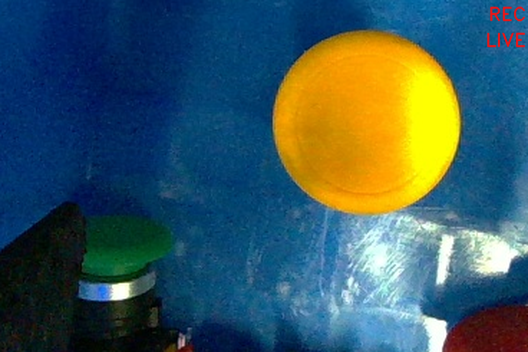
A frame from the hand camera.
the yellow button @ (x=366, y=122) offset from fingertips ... 1.2 cm right, then 0.9 cm up, then 1.8 cm forward
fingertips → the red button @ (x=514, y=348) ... 10.0 cm
